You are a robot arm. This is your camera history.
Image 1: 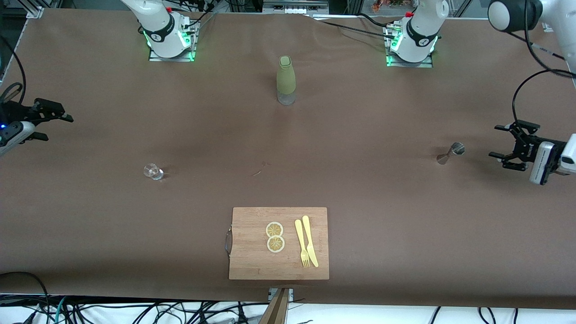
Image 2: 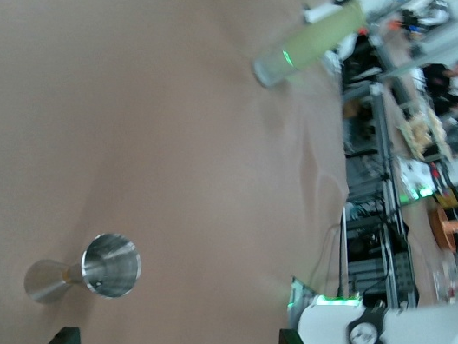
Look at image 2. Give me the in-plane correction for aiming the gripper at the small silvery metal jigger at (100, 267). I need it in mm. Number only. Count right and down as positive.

[-70, -6]

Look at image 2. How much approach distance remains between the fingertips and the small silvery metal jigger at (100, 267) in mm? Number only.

99

